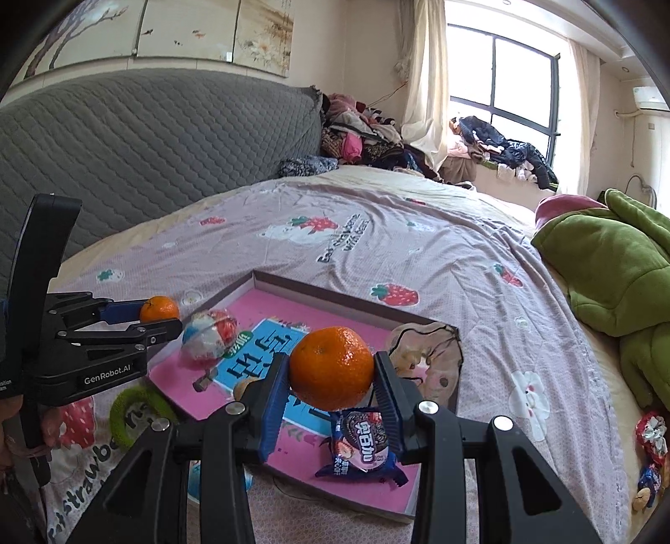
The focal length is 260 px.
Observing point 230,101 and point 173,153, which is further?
point 230,101

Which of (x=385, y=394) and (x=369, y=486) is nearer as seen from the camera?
(x=385, y=394)

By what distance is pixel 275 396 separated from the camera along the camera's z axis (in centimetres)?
8.3

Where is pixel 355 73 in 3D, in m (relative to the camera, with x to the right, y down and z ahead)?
(0.236, -2.284, 1.947)

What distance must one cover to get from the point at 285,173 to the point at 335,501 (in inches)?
52.98

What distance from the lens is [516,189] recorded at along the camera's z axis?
78.61 inches

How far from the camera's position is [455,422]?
0.207 ft

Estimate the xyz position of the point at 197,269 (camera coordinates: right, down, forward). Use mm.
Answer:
(-239, -41, 412)

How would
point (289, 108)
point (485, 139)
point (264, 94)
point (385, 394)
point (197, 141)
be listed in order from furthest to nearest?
point (485, 139) → point (289, 108) → point (264, 94) → point (197, 141) → point (385, 394)

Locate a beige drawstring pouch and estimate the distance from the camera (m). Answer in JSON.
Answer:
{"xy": [426, 359], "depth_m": 0.225}

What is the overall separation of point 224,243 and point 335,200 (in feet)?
1.295

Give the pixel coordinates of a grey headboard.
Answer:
(125, 138)

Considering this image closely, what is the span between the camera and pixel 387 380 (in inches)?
3.55

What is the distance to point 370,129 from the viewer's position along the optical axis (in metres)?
1.687

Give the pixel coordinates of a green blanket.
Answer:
(606,272)

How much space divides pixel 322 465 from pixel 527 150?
3097 millimetres

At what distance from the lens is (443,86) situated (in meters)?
1.639

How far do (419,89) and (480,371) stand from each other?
99.19 inches

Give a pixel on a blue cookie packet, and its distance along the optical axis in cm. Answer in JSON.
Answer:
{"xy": [363, 445], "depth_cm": 16.8}

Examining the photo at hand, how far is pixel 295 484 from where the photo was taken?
15.1 cm

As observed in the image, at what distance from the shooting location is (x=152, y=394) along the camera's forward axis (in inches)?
7.30

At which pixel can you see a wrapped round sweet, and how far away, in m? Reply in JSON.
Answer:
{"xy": [209, 334], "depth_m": 0.237}
